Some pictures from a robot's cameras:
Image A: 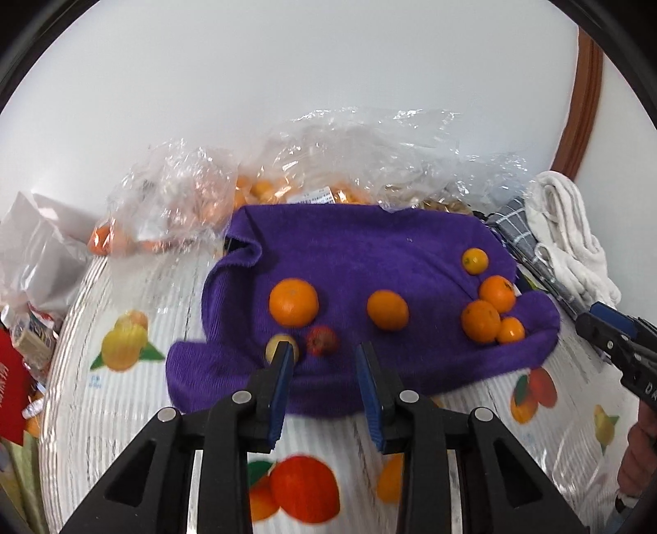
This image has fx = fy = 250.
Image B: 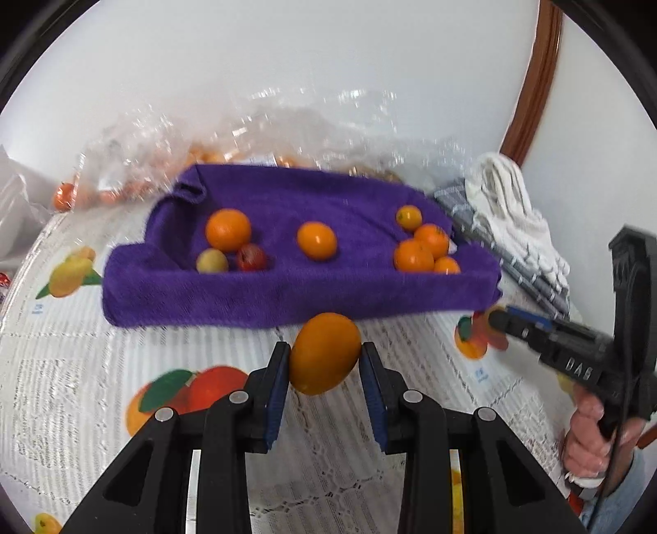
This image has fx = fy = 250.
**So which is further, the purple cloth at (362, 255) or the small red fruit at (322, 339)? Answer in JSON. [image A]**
{"answer": "purple cloth"}

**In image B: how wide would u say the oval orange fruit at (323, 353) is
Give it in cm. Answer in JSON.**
{"answer_cm": 3.0}

